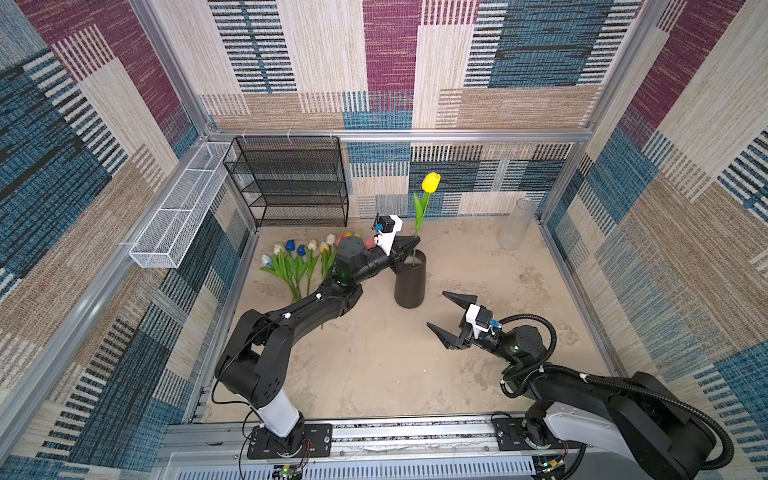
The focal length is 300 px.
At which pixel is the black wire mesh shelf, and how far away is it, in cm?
(285, 185), 113.9 cm
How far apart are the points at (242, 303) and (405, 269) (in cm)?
56.9
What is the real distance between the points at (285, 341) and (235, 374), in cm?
9.1
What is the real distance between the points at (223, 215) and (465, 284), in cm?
87.4
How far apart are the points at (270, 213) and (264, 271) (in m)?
0.23
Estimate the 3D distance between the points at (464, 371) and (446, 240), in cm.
49.9
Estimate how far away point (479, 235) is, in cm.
119.8
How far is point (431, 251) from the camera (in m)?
1.15
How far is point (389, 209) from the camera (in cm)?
124.9
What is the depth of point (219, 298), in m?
1.02
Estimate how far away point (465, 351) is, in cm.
88.8
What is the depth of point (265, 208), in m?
1.16
